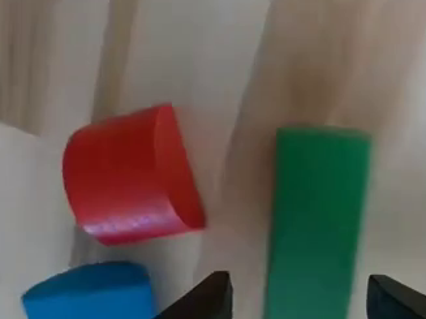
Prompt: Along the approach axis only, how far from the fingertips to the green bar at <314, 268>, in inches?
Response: 0.4 in

